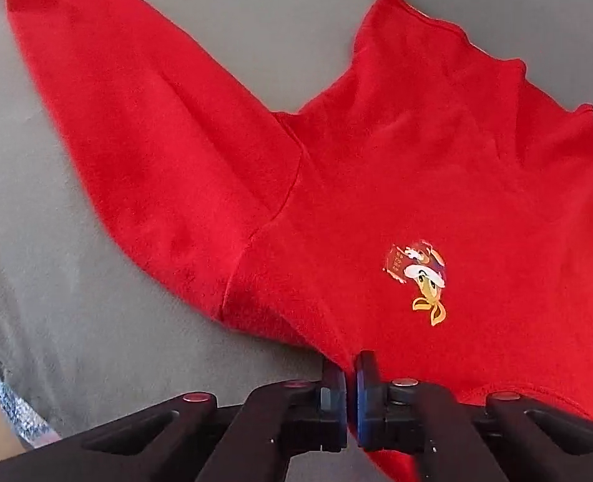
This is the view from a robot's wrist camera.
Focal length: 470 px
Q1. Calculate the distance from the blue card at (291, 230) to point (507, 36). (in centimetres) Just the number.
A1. Blue card not found

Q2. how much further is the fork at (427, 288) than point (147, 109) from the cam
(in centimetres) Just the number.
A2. Fork not visible

Q3. Next: point (17, 357) or point (0, 100), which is closer to the camera?
A3. point (17, 357)

Q4. Which is nearer in depth, point (513, 169) or point (499, 473)?
A4. point (499, 473)

